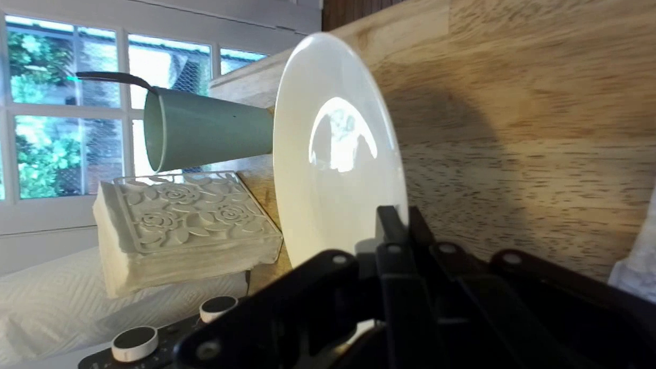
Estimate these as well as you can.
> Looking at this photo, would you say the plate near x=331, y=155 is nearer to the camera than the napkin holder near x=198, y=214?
Yes.
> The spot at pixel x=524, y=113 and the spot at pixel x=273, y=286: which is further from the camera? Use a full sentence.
Of the spot at pixel x=524, y=113 and the spot at pixel x=273, y=286, the more distant from the viewpoint is the spot at pixel x=524, y=113.
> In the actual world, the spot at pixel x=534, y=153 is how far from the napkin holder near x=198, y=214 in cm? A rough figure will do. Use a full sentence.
The distance from the spot at pixel x=534, y=153 to the napkin holder near x=198, y=214 is 35cm.
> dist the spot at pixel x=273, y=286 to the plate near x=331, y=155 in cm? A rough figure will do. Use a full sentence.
Going straight from the spot at pixel x=273, y=286 to the plate near x=331, y=155 covers 15cm.
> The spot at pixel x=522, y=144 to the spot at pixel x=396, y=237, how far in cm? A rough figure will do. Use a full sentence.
The straight-line distance between the spot at pixel x=522, y=144 and the spot at pixel x=396, y=237 is 13cm.
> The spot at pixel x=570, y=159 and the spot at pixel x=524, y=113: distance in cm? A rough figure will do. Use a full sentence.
The spot at pixel x=570, y=159 and the spot at pixel x=524, y=113 are 4cm apart.
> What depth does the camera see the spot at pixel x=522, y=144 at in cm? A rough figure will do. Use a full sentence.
The distance from the camera to the spot at pixel x=522, y=144 is 23cm.
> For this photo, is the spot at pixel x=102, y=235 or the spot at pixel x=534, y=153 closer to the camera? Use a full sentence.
Checking the spot at pixel x=102, y=235 against the spot at pixel x=534, y=153, the one with less depth is the spot at pixel x=534, y=153.
